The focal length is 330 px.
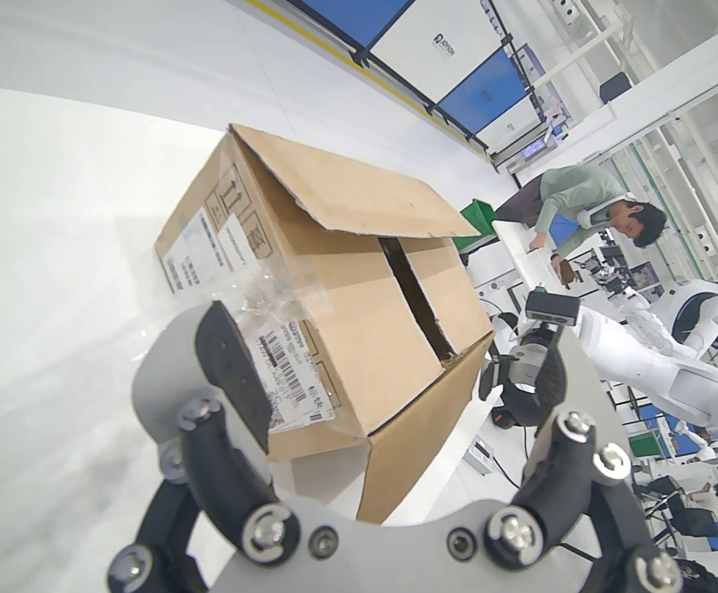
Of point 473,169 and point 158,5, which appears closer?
point 158,5

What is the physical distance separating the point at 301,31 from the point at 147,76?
5.027 feet

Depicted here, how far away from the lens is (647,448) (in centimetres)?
376.0

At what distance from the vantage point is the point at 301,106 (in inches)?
77.87

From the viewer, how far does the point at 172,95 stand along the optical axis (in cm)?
132.6

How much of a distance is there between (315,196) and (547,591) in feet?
0.70

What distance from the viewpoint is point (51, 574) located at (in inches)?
7.61

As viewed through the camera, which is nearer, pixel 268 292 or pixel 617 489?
pixel 617 489

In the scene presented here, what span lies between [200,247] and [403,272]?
0.21 metres

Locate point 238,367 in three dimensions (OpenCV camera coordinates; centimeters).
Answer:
(-3.6, 2.1, 10.2)

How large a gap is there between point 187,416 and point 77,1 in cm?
183.7

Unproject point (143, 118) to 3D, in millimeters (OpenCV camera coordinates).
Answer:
(-244, -201, 391)

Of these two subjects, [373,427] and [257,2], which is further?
[257,2]

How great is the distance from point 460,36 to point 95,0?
9.170ft

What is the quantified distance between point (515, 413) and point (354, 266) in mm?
1926

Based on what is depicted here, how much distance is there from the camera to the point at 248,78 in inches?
67.86

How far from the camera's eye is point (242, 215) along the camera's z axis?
0.24 m

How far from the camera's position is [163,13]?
1.48 metres

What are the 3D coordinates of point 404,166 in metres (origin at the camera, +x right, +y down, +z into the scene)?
(0.379, -1.075, 2.736)

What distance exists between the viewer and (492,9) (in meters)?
2.69

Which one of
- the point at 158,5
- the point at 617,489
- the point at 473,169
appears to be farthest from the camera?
the point at 473,169

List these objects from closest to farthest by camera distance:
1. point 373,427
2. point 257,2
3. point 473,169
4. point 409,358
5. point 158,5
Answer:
point 373,427, point 409,358, point 158,5, point 257,2, point 473,169

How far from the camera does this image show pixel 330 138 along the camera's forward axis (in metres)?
2.06
